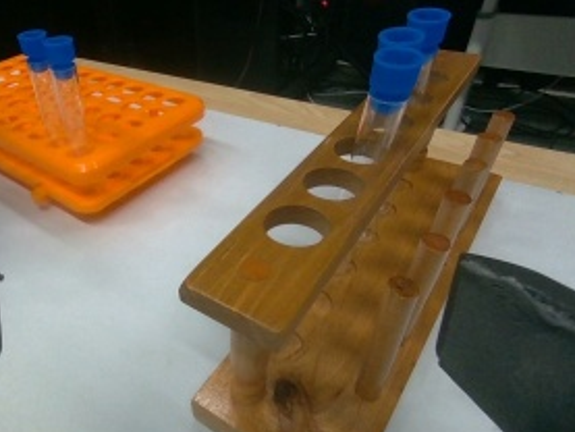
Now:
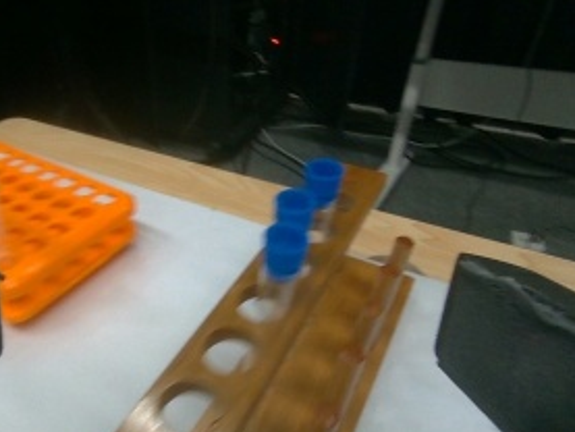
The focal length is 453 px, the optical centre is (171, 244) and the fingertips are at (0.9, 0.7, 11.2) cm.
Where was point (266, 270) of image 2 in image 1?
[368, 103]
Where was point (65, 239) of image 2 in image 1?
[138, 132]
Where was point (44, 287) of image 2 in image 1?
[114, 182]
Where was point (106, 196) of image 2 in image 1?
[177, 99]
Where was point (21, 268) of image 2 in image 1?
[93, 158]
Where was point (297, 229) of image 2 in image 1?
[410, 52]
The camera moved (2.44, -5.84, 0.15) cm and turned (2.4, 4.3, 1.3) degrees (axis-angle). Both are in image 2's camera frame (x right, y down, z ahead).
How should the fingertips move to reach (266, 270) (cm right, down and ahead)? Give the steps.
Match in image 1: (368, 103)
Lens distortion: small
Corrected for the turn = (368, 103) rotated by (-2.4, -4.3, -1.3) degrees = (324, 123)
Parallax in y = 123 - 270 = -147 px
Pixels from centre = 123 - 244 = -121 px
Depth = (focal length * move down - pixels from centre * move ahead) / parallax = (453 * (-5.84) - (-121) * 0.15) / (-147) = (-2645.52 - (-18.15)) / (-147) = -2627.37 / (-147) = 17.9 cm
Right of the camera = (x - centre x) * depth / focal length = (266 - 171) * 17.9 / 453 = 3.8 cm
Down from the camera = (y - centre y) * depth / focal length = (270 - 244) * 17.9 / 453 = 1.0 cm
From the fingertips = (right, down, depth) - fingertips = (3.8, 1.0, 17.9) - (0.9, 0.7, 11.2) = (2.9, 0.3, 6.7) cm
Between the fingers? no
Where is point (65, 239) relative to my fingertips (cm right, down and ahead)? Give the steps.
Match in image 1: (138, 132)
Lens distortion: small
Corrected for the turn = (138, 132) rotated by (-2.4, -4.3, -1.3) degrees = (102, 152)
Parallax in y = 152 - 239 = -87 px
Pixels from centre = 152 - 244 = -92 px
Depth = (focal length * move down - pixels from centre * move ahead) / parallax = (453 * (-5.84) - (-92) * 0.15) / (-87) = (-2645.52 - (-13.8)) / (-87) = -2631.72 / (-87) = 30.2 cm
Right of the camera = (x - centre x) * depth / focal length = (65 - 171) * 30.2 / 453 = -7.1 cm
Down from the camera = (y - centre y) * depth / focal length = (239 - 244) * 30.2 / 453 = -0.3 cm
From the fingertips = (right, down, depth) - fingertips = (-7.1, -0.3, 30.2) - (0.9, 0.7, 11.2) = (-8.0, -1.0, 19.0) cm
Between the fingers? no
